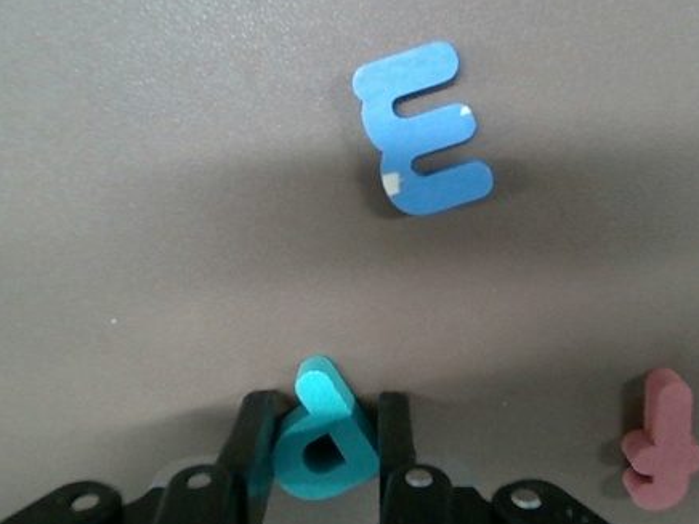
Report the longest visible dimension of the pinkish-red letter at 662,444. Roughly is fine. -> 4 cm end to end.
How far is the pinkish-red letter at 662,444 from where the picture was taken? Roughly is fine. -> I'd estimate 15 cm.
